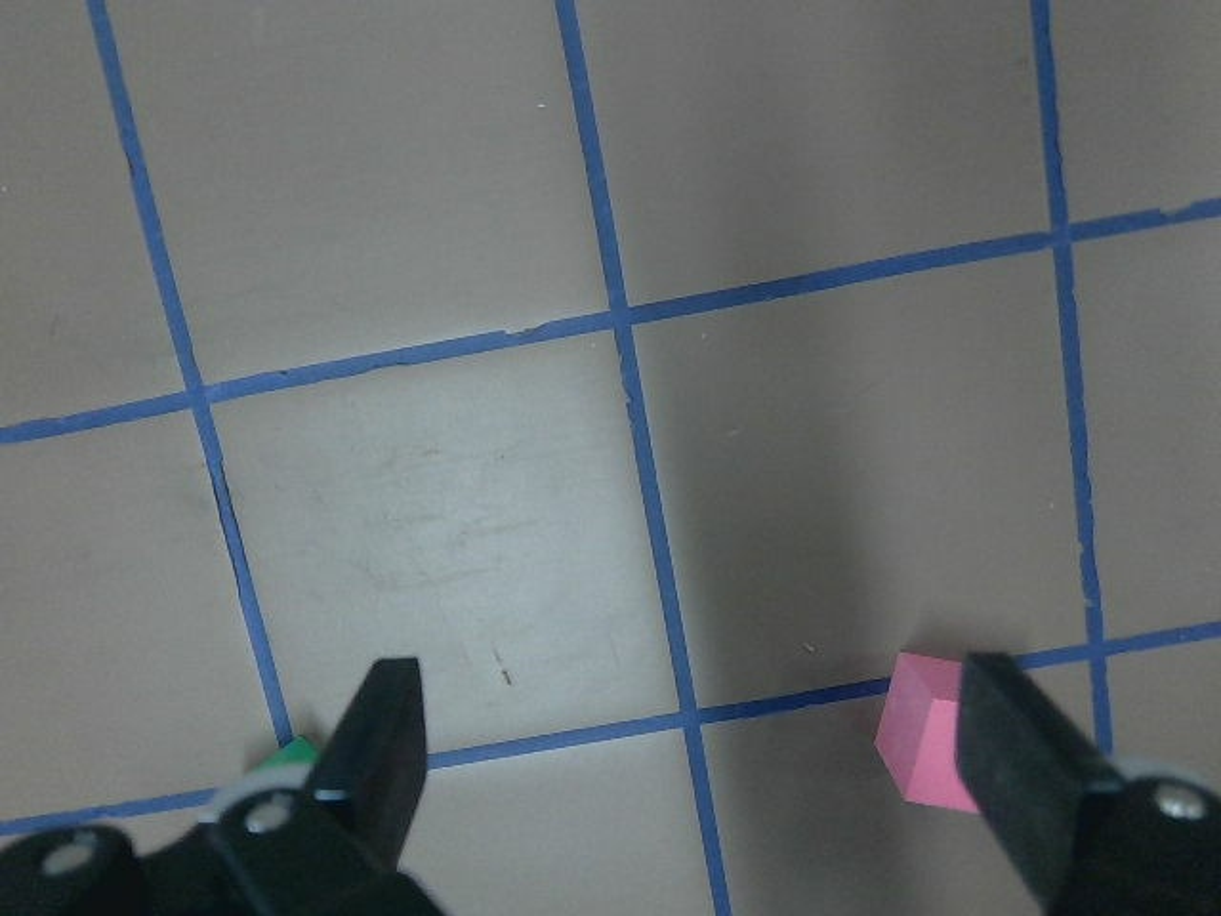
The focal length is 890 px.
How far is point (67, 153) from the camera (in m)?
0.464
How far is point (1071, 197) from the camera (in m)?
0.466
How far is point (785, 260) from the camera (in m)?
0.473
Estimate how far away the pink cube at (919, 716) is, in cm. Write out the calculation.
True size ≈ 7.9 cm
Edge pixels: (912, 656), (930, 803)
Size in pixels = √((930 − 912)² + (803 − 656)²) = 148 px
Distance from the camera = focal length × true size / size in pixels = 890 × 7.9 / 148 = 47.5 cm
